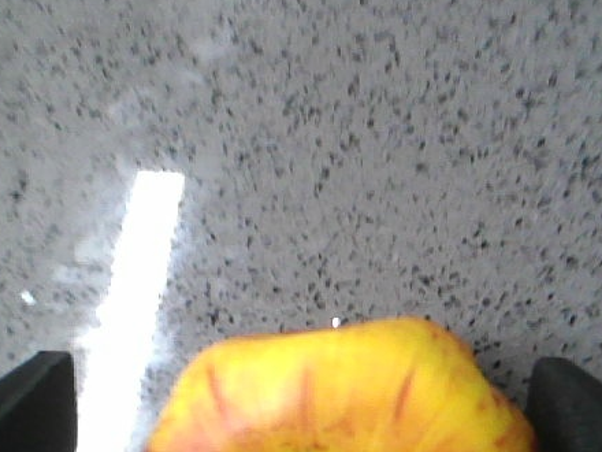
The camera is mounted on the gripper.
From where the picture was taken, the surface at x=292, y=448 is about 3.6 inches away.
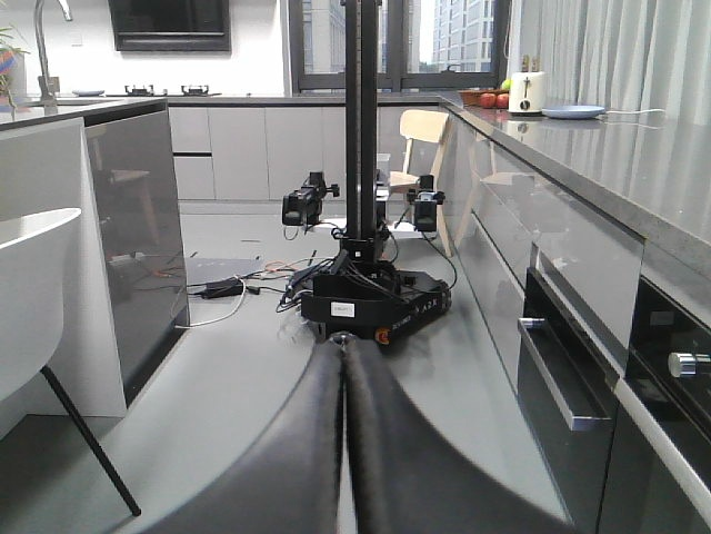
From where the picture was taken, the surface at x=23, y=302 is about 38.0 inches away.
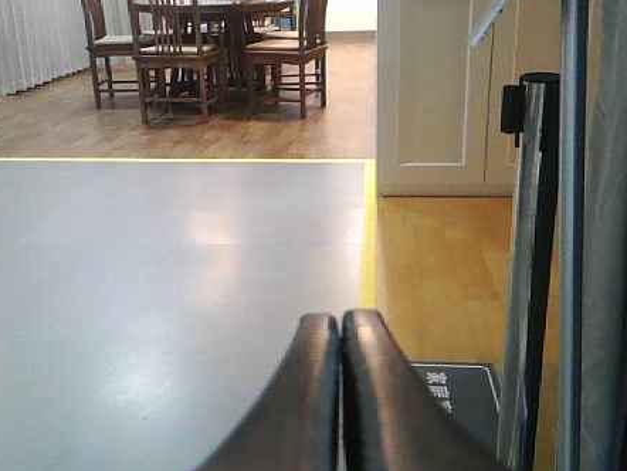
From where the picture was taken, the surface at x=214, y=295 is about 93.2 inches away.
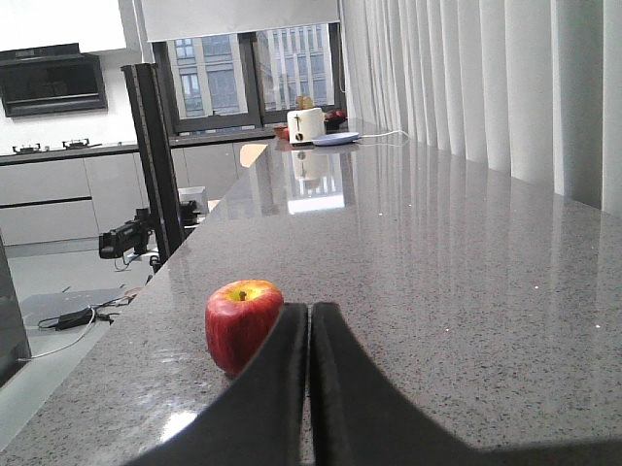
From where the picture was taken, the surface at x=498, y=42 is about 41.0 inches away.
